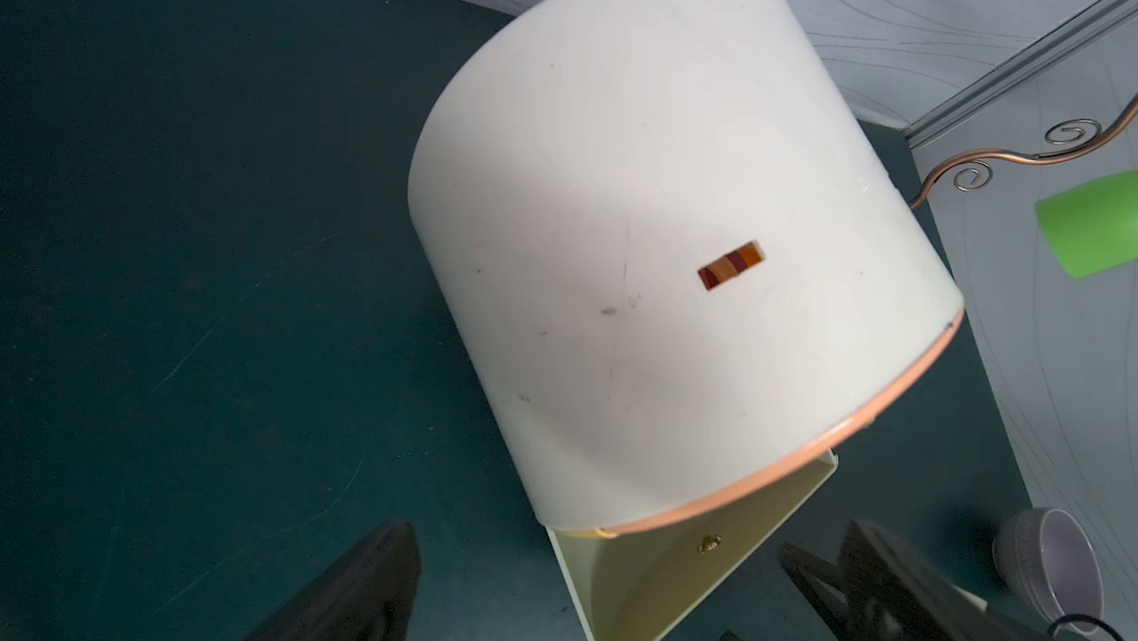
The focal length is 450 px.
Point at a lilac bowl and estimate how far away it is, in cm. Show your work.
Position in the image: (1050, 566)
Endpoints: (996, 568), (1097, 561)
Span in pixels = √((1097 − 996)² + (568 − 561)²) = 101 px
Real span ≈ 10.9 cm
Depth = focal length × real span ÷ span in pixels = 450 × 10.9 ÷ 101 = 48.6 cm
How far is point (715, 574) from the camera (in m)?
0.273
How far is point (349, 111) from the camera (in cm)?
33.7
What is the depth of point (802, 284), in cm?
14.6
